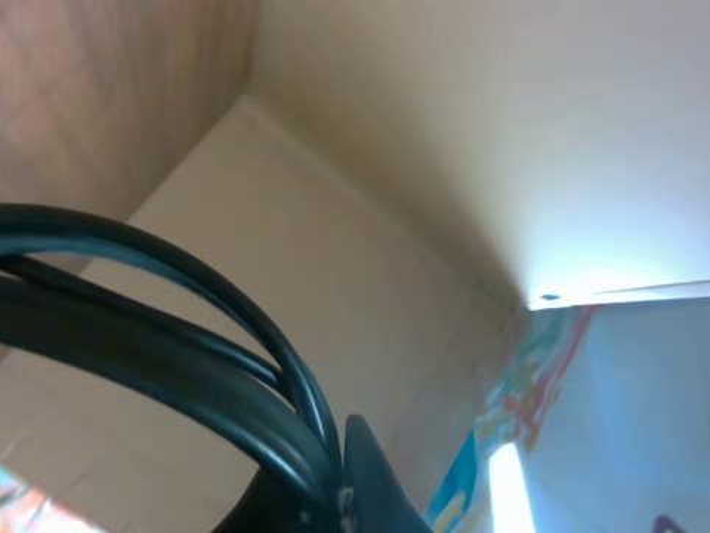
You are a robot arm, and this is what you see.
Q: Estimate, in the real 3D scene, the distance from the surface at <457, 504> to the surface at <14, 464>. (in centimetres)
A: 227.6
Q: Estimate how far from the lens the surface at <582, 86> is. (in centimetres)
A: 52.2
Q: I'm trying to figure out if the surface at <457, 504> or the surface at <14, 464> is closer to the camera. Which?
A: surface at <14, 464>
